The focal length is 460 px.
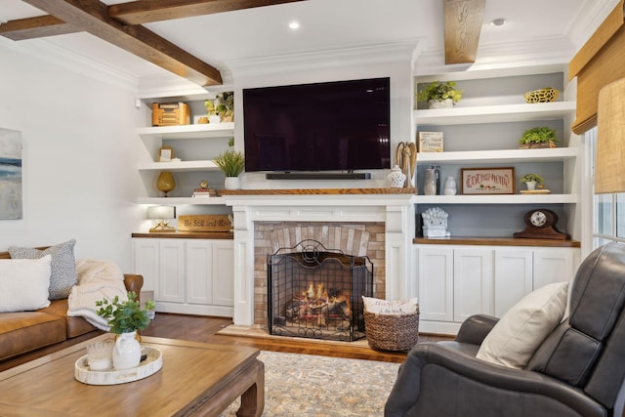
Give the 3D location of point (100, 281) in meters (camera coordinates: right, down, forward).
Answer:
(-1.65, 0.57, 3.55)

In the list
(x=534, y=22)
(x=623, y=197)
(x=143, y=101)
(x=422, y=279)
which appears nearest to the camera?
(x=623, y=197)

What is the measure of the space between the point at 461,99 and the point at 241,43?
2.13 m

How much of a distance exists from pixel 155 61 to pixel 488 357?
3452mm

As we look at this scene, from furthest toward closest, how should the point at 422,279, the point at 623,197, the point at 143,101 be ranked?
the point at 143,101, the point at 422,279, the point at 623,197

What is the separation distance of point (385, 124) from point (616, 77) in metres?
2.09

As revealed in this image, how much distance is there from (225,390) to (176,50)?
2.94 m

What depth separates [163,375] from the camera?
2098 millimetres

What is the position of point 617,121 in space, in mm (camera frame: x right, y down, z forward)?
(727, -207, 1092)

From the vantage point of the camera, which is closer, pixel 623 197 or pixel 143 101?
pixel 623 197

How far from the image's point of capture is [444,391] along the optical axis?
5.90 ft

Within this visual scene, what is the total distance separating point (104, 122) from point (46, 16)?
1405 mm

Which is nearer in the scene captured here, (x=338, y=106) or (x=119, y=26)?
(x=119, y=26)

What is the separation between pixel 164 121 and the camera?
507 cm

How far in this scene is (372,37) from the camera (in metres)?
3.77

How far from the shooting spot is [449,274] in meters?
4.01

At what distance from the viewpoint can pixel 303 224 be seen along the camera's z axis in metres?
4.25

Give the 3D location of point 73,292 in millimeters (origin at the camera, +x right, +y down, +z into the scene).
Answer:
(-1744, 613, 3346)

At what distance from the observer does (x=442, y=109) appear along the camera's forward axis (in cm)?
412

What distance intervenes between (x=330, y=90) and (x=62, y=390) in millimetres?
3065

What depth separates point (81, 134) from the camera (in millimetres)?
4309

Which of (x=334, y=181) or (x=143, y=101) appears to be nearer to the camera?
(x=334, y=181)

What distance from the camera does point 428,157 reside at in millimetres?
4152
